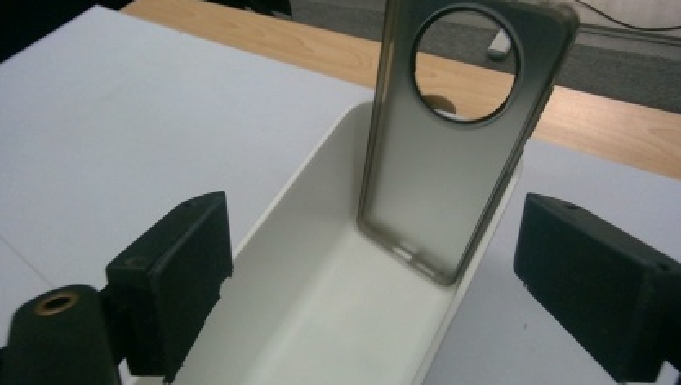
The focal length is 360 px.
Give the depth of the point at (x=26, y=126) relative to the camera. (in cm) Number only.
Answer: 39.6
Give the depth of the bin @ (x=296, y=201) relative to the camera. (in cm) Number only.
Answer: 18.9
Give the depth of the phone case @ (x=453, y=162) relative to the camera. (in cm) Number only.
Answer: 18.7
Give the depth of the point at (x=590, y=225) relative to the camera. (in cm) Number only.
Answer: 7.6
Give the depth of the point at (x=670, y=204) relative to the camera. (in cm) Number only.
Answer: 24.8
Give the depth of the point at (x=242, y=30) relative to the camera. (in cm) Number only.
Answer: 49.5
